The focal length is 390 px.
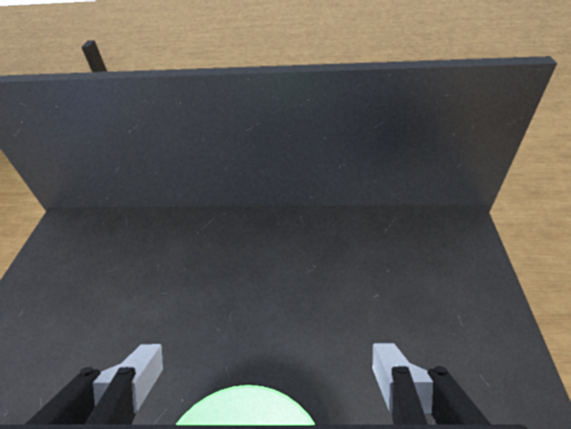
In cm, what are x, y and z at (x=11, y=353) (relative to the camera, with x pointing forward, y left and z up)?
(50.8, 35.8, -18.2)

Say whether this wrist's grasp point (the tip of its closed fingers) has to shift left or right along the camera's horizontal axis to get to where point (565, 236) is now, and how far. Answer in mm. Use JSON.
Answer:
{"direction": "right", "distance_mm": 1176}

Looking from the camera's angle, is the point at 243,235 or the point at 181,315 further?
the point at 243,235

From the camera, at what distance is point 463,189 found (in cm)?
61.8

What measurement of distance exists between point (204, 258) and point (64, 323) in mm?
208

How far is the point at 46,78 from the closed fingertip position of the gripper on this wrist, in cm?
52.8

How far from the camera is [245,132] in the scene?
0.562 metres

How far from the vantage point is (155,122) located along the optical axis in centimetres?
55.8

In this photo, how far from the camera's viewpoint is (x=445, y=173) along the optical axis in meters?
0.597

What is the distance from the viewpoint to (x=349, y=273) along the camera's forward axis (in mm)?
562

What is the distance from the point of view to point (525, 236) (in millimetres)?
1629

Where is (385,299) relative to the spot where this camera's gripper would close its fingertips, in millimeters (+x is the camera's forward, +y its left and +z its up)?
(350, -144, -51)

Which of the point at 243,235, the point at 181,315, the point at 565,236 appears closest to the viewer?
the point at 181,315

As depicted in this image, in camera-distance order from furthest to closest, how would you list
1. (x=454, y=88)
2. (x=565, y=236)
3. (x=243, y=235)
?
1. (x=565, y=236)
2. (x=243, y=235)
3. (x=454, y=88)

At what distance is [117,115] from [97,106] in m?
0.028

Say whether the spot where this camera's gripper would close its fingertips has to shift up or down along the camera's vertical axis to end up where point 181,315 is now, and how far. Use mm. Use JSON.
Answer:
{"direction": "down", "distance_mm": 73}

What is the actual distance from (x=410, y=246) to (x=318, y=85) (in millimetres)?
275

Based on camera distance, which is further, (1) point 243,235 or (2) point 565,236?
(2) point 565,236

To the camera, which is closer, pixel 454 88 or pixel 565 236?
pixel 454 88

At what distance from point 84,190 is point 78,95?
0.190 meters

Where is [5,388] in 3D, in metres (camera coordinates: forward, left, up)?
(0.476, 0.344, -0.213)

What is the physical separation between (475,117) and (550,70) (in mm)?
95

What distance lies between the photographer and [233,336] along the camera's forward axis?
50.5 cm

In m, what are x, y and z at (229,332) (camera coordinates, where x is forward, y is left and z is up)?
(0.510, 0.074, -0.154)

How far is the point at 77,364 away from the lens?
19.35 inches

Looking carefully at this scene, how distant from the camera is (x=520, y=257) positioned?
1.557 metres

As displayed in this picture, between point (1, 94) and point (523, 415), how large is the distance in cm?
76.5
